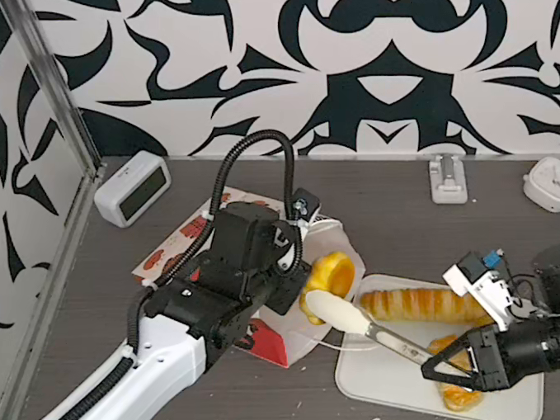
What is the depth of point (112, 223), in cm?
111.0
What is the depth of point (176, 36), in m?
1.070
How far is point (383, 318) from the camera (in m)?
0.991
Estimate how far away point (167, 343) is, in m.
0.538
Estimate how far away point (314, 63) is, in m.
1.118
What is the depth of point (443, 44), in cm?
108.8
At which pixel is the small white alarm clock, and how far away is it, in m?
(552, 183), 1.150 m
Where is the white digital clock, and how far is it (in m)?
(129, 195), 1.087 m
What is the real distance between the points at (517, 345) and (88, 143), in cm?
96.1
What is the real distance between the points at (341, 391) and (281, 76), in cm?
57.4
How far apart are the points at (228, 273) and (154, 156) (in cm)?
60.2
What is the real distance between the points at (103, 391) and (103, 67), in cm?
79.7
